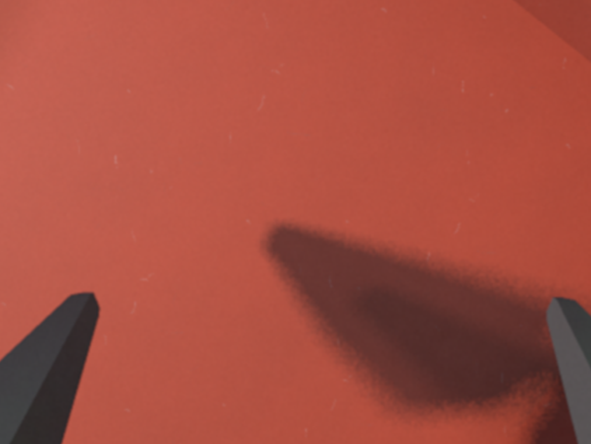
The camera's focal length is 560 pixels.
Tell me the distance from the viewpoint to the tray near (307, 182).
14.7 cm
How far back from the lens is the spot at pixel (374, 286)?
15.7 cm
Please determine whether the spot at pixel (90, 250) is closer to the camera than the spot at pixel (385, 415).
yes
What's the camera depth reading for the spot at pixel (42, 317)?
15.2 cm
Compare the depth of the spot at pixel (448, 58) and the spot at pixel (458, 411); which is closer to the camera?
the spot at pixel (448, 58)
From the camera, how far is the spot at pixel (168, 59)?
13.5 cm
